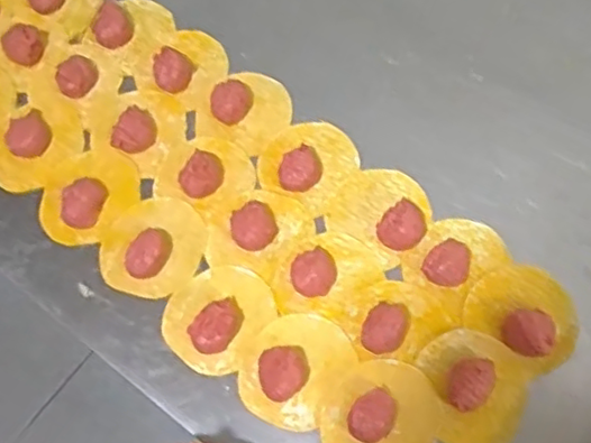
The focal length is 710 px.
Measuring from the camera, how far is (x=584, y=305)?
1.681 ft

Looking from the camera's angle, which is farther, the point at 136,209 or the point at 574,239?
the point at 136,209

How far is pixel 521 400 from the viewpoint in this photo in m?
0.489

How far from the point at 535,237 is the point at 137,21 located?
0.394 metres

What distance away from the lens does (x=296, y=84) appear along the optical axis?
612mm

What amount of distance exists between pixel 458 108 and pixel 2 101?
0.395 metres

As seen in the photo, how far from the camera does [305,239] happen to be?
55.9 centimetres

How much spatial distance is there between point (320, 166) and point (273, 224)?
0.062 m

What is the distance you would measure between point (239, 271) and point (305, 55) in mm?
204

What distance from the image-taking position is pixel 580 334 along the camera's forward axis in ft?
1.631

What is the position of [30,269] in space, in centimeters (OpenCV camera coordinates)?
(-21.0, 3.9, 58.1)

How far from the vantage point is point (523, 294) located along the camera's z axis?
20.44 inches

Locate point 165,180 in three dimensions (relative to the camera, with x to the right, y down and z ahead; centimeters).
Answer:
(-10.7, -3.4, 59.8)

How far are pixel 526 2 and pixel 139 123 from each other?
1.143ft

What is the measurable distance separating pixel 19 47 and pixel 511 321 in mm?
476

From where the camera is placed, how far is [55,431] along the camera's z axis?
1.346 m

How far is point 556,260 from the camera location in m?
0.530

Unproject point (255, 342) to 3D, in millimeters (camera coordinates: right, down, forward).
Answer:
(-29, 92, 533)

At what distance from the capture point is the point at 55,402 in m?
1.346
